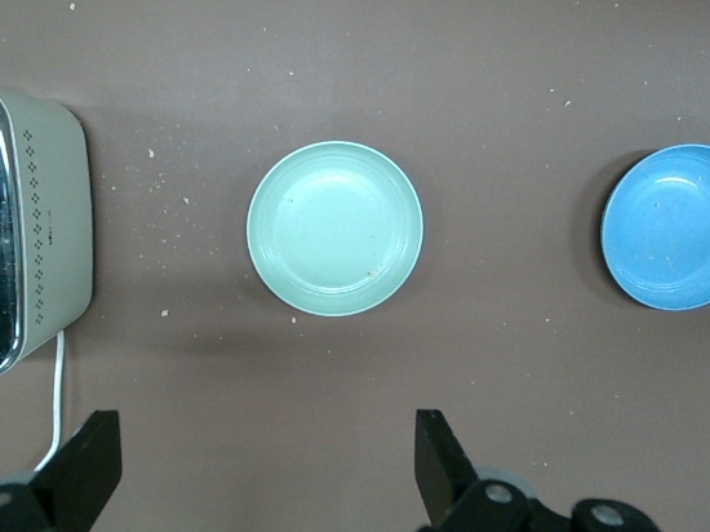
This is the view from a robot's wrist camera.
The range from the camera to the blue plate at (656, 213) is 59 centimeters.
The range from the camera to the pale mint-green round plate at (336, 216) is 58 centimeters.
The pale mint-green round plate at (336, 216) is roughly 20 centimeters across.
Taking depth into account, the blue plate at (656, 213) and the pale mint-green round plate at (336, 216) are 39 centimeters apart.
